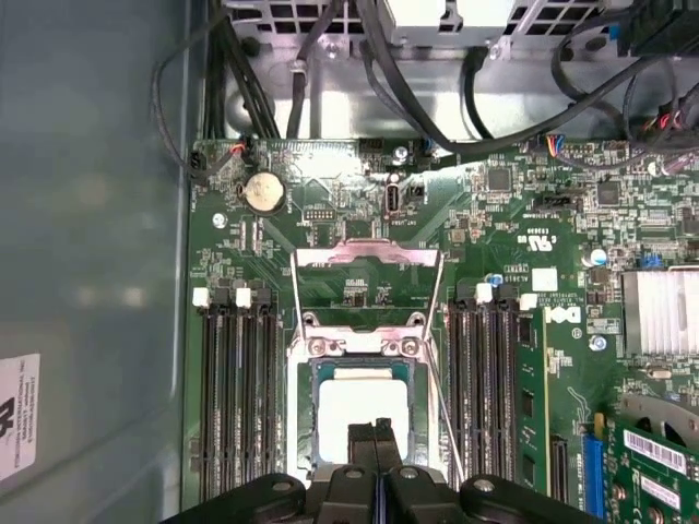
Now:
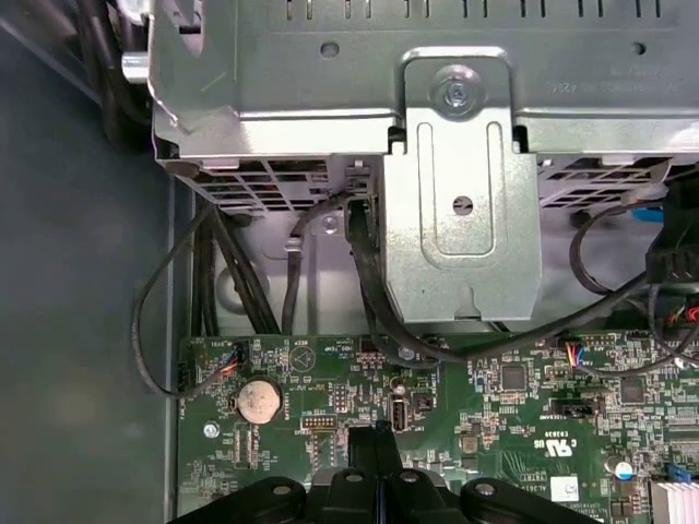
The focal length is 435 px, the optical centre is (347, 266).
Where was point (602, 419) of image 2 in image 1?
[580, 219]
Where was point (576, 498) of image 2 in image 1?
[555, 288]
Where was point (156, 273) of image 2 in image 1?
[174, 54]
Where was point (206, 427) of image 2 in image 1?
[215, 217]
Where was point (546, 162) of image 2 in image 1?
out of view
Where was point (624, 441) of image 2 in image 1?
[599, 239]
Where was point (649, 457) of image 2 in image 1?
[622, 254]
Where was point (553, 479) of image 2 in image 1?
[534, 271]
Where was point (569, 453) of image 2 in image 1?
[549, 248]
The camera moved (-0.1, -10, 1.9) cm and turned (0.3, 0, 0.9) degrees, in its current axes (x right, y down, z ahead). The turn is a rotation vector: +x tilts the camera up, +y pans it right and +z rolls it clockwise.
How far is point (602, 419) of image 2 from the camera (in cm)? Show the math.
Match in image 1: (580, 219)
Lens distortion: small
Without the rotation = (580, 219) rotated by (-0.3, 0, -0.9) degrees = (579, 218)
Parallax in y = 218 - 419 = -201 px
Pixels from centre = 218 - 266 = -48 px
Depth = (focal length · move down - pixels from centre · move ahead) / parallax = (435 · (-10) - (-48) · 1.9) / (-201) = (-4350 - (-91.2)) / (-201) = -4258.8 / (-201) = 21.2 cm
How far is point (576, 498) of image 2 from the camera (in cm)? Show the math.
Match in image 1: (555, 288)
Lens distortion: small
Without the rotation = (555, 288) rotated by (-0.3, 0, -0.9) degrees = (555, 287)
Parallax in y = 287 - 498 = -211 px
Pixels from centre = 287 - 266 = 21 px
Depth = (focal length · move down - pixels from centre · move ahead) / parallax = (435 · (-10) - 21 · 1.9) / (-211) = (-4350 - 39.9) / (-211) = -4389.9 / (-211) = 20.8 cm
